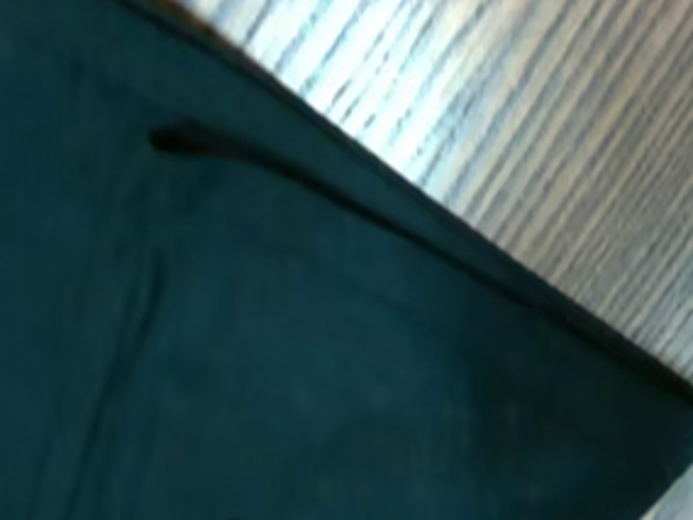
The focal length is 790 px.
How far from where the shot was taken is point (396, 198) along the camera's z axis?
195mm

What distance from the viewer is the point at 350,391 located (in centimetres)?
20.8

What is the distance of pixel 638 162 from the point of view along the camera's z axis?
181 mm

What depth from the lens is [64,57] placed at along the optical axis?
207mm

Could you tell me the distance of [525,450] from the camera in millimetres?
200

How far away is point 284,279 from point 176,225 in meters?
0.031

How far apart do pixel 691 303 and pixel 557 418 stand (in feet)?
0.143

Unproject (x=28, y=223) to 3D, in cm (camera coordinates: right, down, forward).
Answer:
(-8.5, -1.0, 21.9)

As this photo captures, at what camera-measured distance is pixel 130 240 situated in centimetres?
21.3

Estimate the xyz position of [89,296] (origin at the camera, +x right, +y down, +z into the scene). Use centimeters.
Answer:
(-6.9, 1.0, 21.9)

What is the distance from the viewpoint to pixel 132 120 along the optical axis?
0.677 ft

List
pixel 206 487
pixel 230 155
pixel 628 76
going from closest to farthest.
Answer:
pixel 628 76
pixel 230 155
pixel 206 487

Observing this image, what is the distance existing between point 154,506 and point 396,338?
0.088 metres

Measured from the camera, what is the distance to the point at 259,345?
0.211m

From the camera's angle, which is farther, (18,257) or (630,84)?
(18,257)

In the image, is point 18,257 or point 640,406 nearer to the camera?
point 640,406

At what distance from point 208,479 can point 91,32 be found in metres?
0.122

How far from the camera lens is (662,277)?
18.5 centimetres

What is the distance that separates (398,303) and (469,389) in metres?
0.029

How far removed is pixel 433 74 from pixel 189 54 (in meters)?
0.061

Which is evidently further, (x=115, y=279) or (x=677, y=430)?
(x=115, y=279)

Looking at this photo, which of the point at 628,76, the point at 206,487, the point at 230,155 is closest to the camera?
the point at 628,76

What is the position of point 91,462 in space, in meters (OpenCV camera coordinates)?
(-0.072, 0.058, 0.230)
